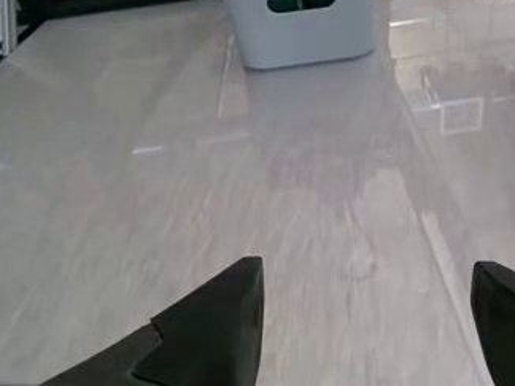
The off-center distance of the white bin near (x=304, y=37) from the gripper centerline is 2.8 cm left.
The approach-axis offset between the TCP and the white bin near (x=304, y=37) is 39.2 cm.
